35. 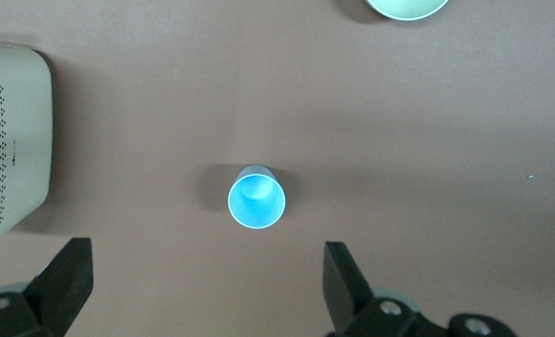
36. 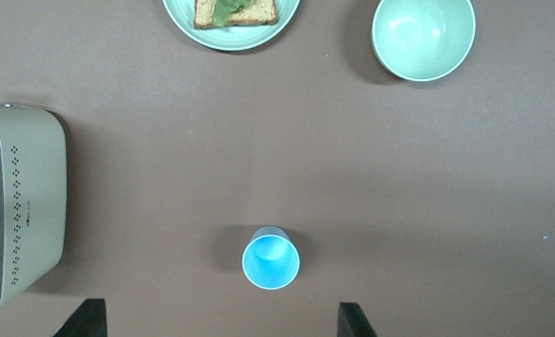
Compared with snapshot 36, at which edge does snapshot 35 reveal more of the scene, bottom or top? Bottom.
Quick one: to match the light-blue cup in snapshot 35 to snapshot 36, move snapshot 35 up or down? Down.
